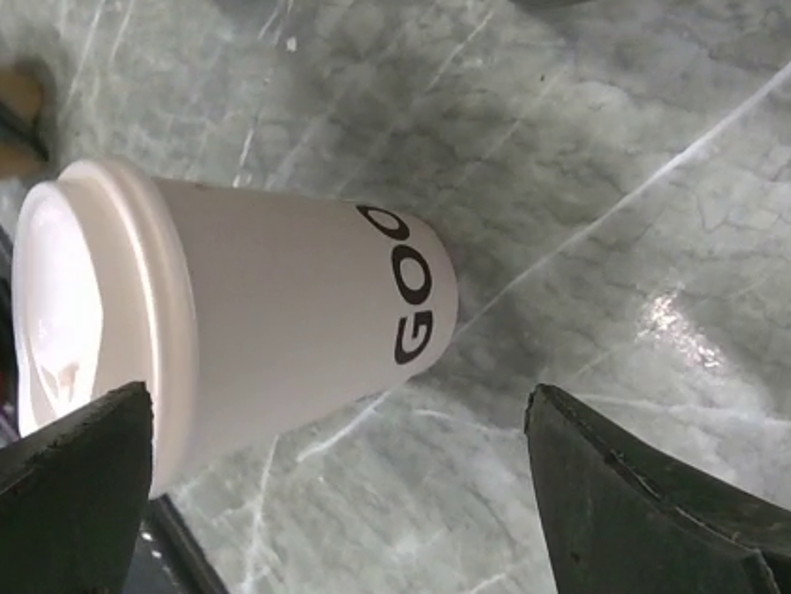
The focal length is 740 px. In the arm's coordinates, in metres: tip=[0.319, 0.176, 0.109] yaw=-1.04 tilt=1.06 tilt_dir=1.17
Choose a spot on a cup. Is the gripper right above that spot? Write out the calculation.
Cup: pixel (263, 311)
Spot straight below the gripper: (593, 349)
Offset right in the picture ~ -0.039 m
Offset up in the picture ~ 0.015 m
Picture right, in the arm's axes = (cos(yaw), sin(yaw)) = (cos(-1.04), sin(-1.04)) = (0.506, -0.862)
Picture up, in the arm's axes = (-sin(yaw), cos(yaw)) = (0.862, 0.506)
Move = offset right * picture right + offset up * picture up = -0.039 * (0.506, -0.862) + 0.015 * (0.862, 0.506) = (-0.007, 0.041) m
Target = tip + move = (0.319, 0.176) + (-0.007, 0.041) = (0.312, 0.217) m
Distance to move = sqrt((-0.007)**2 + 0.041**2) = 0.042 m
Lined up (within 0.02 m)? 0.042 >= 0.02, so no
